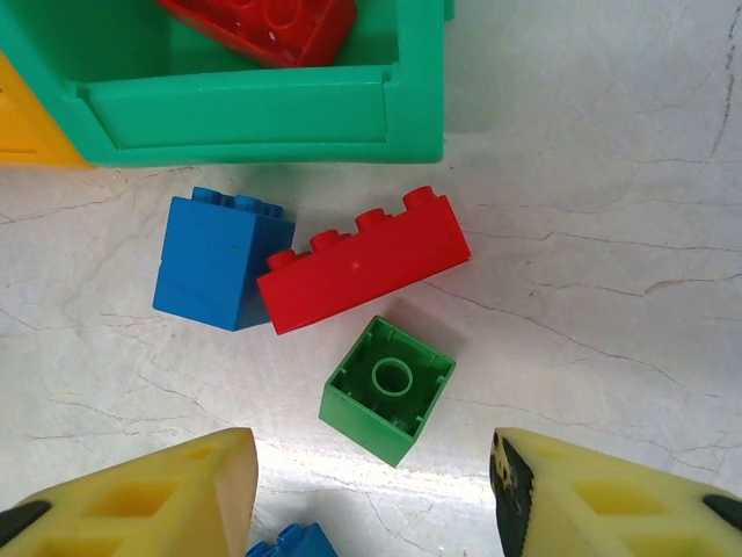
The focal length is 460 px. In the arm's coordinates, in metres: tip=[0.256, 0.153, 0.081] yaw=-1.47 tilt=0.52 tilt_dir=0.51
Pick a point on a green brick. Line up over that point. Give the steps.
Green brick: pixel (385, 388)
Where the gripper would land: (410, 391)
Offset right in the picture ≈ -0.009 m
Offset up in the picture ≈ 0.000 m
Picture right, in the arm's axes = (cos(yaw), sin(yaw)) = (cos(-1.47), sin(-1.47)) = (0.101, -0.995)
Picture up, in the arm's axes = (-sin(yaw), cos(yaw)) = (0.995, 0.101)
Move = offset right × picture right + offset up × picture up = -0.009 × (0.101, -0.995) + 0.000 × (0.995, 0.101) = (-0.001, 0.009) m
New position = tip + move = (0.256, 0.153) + (-0.001, 0.009) = (0.255, 0.162) m
Length of the move = √((-0.001)² + 0.009²) = 0.009 m
Lined up before moving (within 0.02 m)? 0.009 < 0.02, so yes
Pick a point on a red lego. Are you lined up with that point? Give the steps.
Red lego: pixel (349, 269)
Where the gripper would land: (410, 391)
Offset right in the picture ≈ -0.015 m
Offset up in the picture ≈ 0.039 m
Picture right, in the arm's axes = (cos(yaw), sin(yaw)) = (cos(-1.47), sin(-1.47)) = (0.101, -0.995)
Picture up, in the arm's axes = (-sin(yaw), cos(yaw)) = (0.995, 0.101)
Move = offset right × picture right + offset up × picture up = -0.015 × (0.101, -0.995) + 0.039 × (0.995, 0.101) = (0.037, 0.019) m
New position = tip + move = (0.256, 0.153) + (0.037, 0.019) = (0.293, 0.172) m
Length of the move = √(0.037² + 0.019²) = 0.042 m
Lined up (within 0.02 m)? 0.042 ≥ 0.02, so no
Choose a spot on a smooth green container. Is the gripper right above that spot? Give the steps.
Smooth green container: pixel (143, 92)
Where the gripper would land: (410, 391)
Offset right in the picture ≈ -0.072 m
Offset up in the picture ≈ 0.092 m
Picture right, in the arm's axes = (cos(yaw), sin(yaw)) = (cos(-1.47), sin(-1.47)) = (0.101, -0.995)
Picture up, in the arm's axes = (-sin(yaw), cos(yaw)) = (0.995, 0.101)
Move = offset right × picture right + offset up × picture up = -0.072 × (0.101, -0.995) + 0.092 × (0.995, 0.101) = (0.084, 0.081) m
New position = tip + move = (0.256, 0.153) + (0.084, 0.081) = (0.340, 0.234) m
Length of the move = √(0.084² + 0.081²) = 0.117 m
Lined up (within 0.02 m)? 0.117 ≥ 0.02, so no
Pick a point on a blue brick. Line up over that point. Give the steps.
Blue brick: pixel (220, 237)
Where the gripper would land: (410, 391)
Offset right in the picture ≈ -0.057 m
Offset up in the picture ≈ 0.050 m
Picture right, in the arm's axes = (cos(yaw), sin(yaw)) = (cos(-1.47), sin(-1.47)) = (0.101, -0.995)
Picture up, in the arm's axes = (-sin(yaw), cos(yaw)) = (0.995, 0.101)
Move = offset right × picture right + offset up × picture up = -0.057 × (0.101, -0.995) + 0.050 × (0.995, 0.101) = (0.044, 0.062) m
New position = tip + move = (0.256, 0.153) + (0.044, 0.062) = (0.300, 0.215) m
Length of the move = √(0.044² + 0.062²) = 0.076 m
Lined up before moving (within 0.02 m)? 0.076 ≥ 0.02, so no
